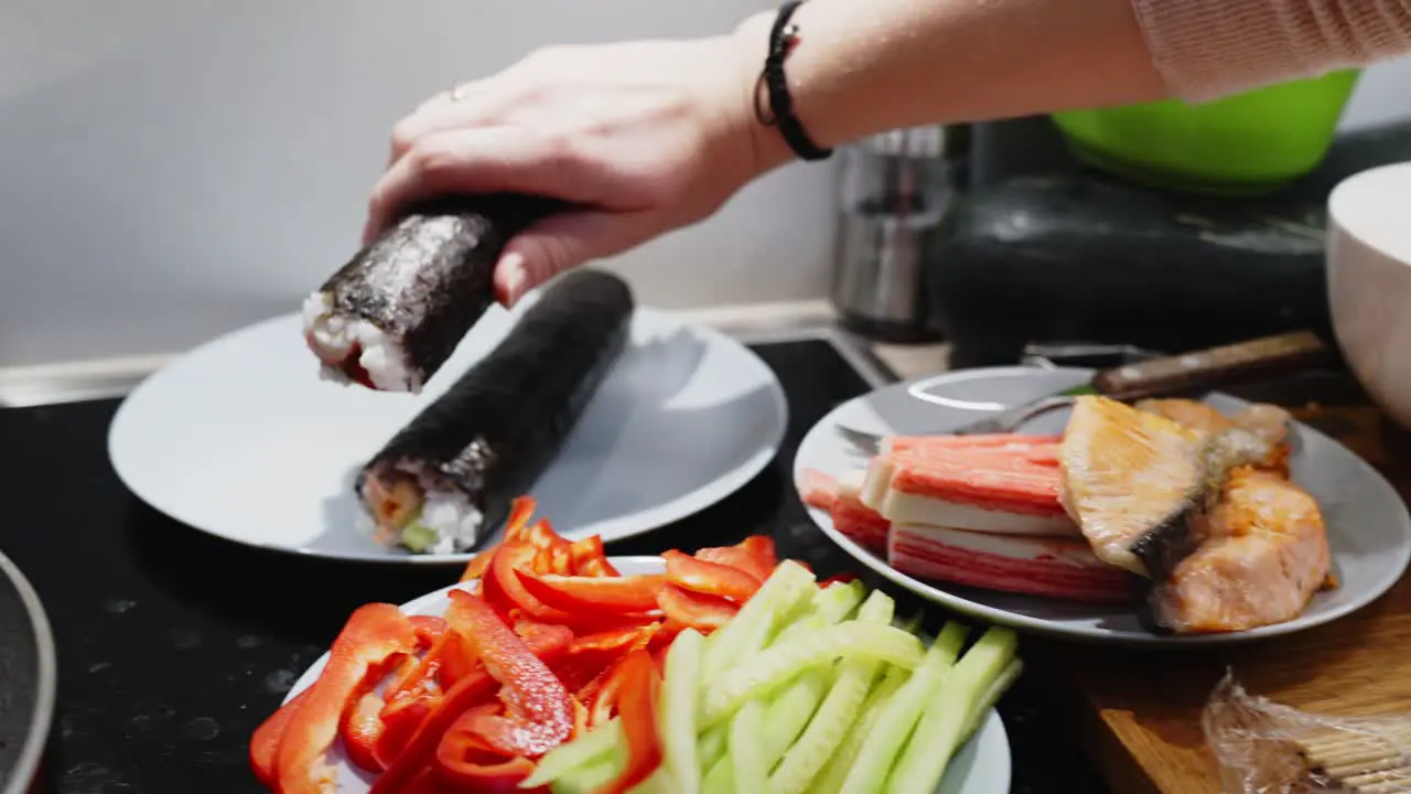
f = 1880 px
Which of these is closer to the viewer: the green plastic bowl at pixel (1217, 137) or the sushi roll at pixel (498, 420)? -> the sushi roll
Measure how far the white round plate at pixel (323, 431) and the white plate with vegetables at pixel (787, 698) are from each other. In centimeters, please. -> about 30.8 centimeters
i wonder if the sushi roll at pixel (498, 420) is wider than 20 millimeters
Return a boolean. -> true
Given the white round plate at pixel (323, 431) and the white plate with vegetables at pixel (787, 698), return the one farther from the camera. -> the white round plate
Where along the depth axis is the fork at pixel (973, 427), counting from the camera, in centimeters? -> about 75.5 centimeters
